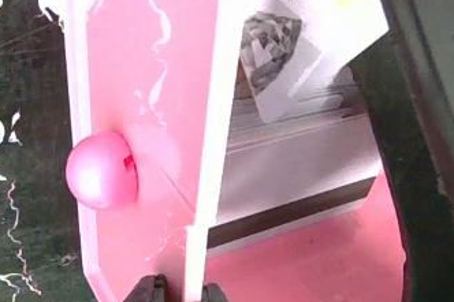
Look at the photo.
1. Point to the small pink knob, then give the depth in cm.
[101, 170], 13.1 cm
